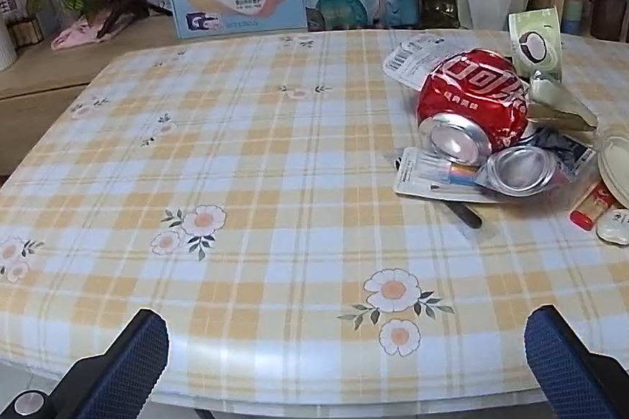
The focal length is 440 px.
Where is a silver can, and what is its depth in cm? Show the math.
Pixel: (450, 136)
Opposite edges: (422, 122), (491, 153)
Size in the image = sqrt((491 - 422)**2 + (153 - 122)**2) = 76 px
Real size ~ 6.3 cm
Depth = focal length * real size / size in the image = 440 * 6.3 / 76 = 36.5 cm
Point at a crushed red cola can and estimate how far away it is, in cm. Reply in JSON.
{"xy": [471, 107], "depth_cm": 36.7}
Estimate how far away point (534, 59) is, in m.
0.411
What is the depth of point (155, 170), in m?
0.428
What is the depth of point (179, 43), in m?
0.812
